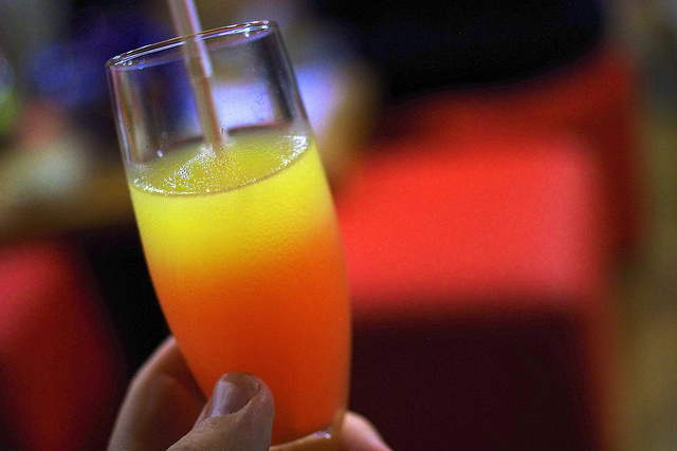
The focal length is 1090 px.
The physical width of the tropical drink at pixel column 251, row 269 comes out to 2.3 inches.
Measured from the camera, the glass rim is 12.7 inches away.
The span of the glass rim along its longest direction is 2.0 inches.
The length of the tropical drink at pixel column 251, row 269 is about 3.6 inches.
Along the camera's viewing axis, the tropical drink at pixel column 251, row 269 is 12.7 inches out.
